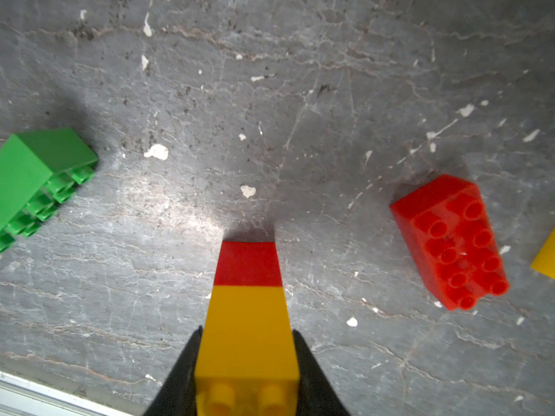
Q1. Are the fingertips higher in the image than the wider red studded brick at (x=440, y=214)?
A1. No.

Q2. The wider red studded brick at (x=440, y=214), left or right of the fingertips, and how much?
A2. Just about 8.8 cm right.

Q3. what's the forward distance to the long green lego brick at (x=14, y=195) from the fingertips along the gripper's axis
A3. Close to 2.1 cm.

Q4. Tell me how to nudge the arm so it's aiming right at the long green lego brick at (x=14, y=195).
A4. Just 9.3 cm left and 5.1 cm up.

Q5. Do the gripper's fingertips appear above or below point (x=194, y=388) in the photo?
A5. In the photo, the gripper's fingertips are above point (x=194, y=388).

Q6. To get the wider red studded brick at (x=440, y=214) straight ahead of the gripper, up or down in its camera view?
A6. Move up in the image.

